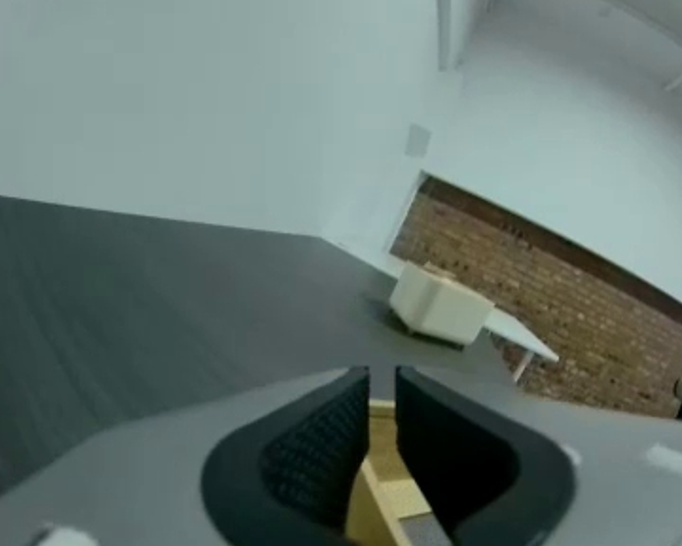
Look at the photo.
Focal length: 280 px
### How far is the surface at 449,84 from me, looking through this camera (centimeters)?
162.8

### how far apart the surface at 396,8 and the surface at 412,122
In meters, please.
0.900

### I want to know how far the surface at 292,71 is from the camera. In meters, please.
0.592

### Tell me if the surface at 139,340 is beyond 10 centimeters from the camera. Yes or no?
yes

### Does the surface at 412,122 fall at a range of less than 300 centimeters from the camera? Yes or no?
yes

